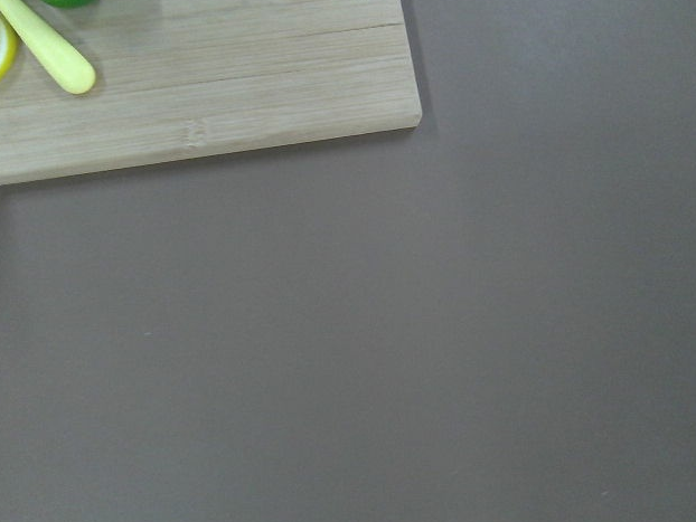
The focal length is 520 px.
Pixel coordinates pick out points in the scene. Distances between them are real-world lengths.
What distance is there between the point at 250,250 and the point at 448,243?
12.8 centimetres

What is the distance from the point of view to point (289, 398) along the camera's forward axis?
1.066 ft

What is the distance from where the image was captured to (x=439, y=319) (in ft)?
1.100

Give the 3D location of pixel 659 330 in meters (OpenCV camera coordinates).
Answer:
(0.207, 0.046, 0.343)

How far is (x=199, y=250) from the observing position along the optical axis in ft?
1.085

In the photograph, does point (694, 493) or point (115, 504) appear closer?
point (115, 504)

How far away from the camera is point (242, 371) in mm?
325

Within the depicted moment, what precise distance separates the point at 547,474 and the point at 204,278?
251mm

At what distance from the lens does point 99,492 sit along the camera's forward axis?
31.3 centimetres

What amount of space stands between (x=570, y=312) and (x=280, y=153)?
21.6cm

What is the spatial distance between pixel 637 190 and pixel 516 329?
0.128 m

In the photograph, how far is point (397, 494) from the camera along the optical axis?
1.059ft

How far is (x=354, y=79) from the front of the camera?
1.093ft

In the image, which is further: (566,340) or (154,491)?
(566,340)

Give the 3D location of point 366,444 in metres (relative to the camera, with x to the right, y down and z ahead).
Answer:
(0.012, 0.115, 0.325)

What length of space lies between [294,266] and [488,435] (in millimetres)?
163

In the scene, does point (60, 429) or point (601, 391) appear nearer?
point (60, 429)

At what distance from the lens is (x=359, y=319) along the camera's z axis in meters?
0.332

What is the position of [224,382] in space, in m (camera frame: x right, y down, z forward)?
(-0.077, 0.076, 0.323)

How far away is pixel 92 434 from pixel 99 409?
15 mm

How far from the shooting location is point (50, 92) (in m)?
0.320
